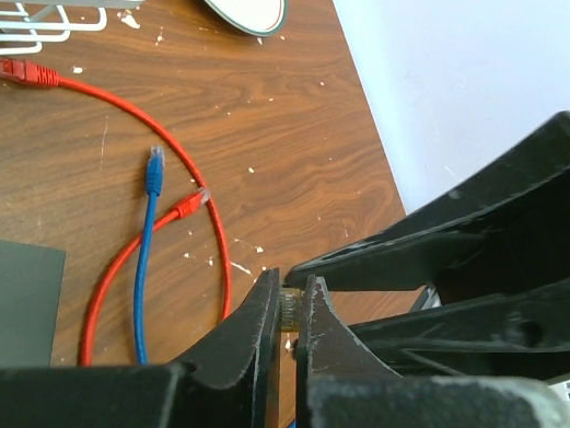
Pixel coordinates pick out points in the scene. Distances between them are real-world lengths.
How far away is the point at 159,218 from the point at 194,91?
13.7 cm

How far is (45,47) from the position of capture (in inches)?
12.04

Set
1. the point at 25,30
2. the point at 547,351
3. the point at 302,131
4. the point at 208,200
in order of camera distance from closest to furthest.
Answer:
the point at 547,351 < the point at 25,30 < the point at 208,200 < the point at 302,131

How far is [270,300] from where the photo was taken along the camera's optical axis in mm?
117

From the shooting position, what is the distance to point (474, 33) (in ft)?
2.217

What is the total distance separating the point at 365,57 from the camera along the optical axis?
30.80 inches

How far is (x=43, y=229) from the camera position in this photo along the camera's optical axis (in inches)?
10.85

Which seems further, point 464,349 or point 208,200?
point 208,200

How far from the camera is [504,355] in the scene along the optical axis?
13.9 centimetres

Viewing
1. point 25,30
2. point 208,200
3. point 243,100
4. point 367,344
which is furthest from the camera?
point 243,100

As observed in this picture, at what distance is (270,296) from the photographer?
120mm

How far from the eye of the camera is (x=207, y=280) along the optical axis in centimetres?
36.8

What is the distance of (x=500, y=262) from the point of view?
0.542ft

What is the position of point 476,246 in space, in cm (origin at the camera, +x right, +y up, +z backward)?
(7.8, -1.3, -16.7)

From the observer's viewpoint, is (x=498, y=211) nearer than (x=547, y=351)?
No

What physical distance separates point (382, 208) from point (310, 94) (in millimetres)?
222

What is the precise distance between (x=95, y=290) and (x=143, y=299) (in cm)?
3.7

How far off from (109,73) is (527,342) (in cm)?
33.7

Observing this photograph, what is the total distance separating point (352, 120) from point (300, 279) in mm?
546

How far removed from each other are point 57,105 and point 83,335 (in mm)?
155

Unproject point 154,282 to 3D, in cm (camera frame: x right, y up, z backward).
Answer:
(-9.7, -5.2, -32.8)

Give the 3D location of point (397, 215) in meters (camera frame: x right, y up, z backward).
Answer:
(0.196, -0.002, -0.728)

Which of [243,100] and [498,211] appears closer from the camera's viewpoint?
[498,211]
